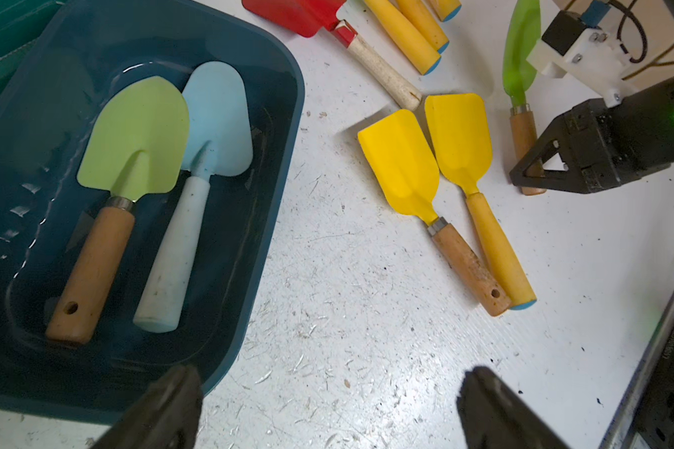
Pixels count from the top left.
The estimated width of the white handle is 0.9 inches.
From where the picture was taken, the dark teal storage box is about 11.4 inches away.
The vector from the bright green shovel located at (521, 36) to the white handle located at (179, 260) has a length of 14.1 inches.
